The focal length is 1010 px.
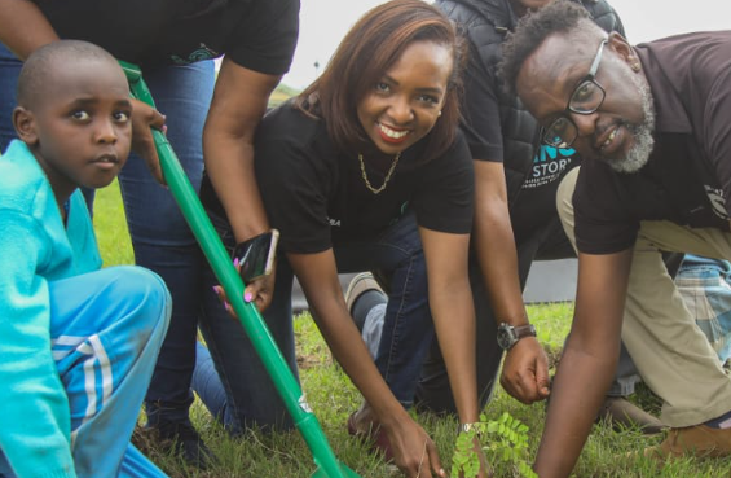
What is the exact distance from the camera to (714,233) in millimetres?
3364

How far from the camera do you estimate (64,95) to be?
2.54 meters

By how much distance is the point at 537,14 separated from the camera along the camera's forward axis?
2932mm

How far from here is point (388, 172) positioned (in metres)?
3.31

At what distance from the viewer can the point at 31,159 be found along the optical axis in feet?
8.32

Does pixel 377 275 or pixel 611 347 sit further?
pixel 377 275

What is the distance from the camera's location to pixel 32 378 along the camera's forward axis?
7.65 ft

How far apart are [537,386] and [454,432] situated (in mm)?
432

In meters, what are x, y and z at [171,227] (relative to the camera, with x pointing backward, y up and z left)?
(-3.48, 0.04, 0.65)

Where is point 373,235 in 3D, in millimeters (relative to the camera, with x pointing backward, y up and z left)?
(-3677, 15, -30)

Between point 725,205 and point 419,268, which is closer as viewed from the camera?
point 725,205

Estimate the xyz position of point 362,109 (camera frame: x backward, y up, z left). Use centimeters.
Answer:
(-305, 39, 1)

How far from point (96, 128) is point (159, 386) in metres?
1.26

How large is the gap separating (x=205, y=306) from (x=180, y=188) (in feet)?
2.20

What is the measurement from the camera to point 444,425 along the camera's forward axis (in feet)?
11.9

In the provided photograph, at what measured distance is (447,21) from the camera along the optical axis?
306 centimetres

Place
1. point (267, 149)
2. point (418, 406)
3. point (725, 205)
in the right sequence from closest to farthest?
1. point (725, 205)
2. point (267, 149)
3. point (418, 406)

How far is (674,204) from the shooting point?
10.1 ft

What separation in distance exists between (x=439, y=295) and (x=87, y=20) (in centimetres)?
138

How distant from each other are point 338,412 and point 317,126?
4.56ft

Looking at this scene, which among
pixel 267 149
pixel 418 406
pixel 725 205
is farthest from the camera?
pixel 418 406

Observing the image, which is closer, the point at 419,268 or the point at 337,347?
the point at 337,347

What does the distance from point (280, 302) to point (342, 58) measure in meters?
1.00
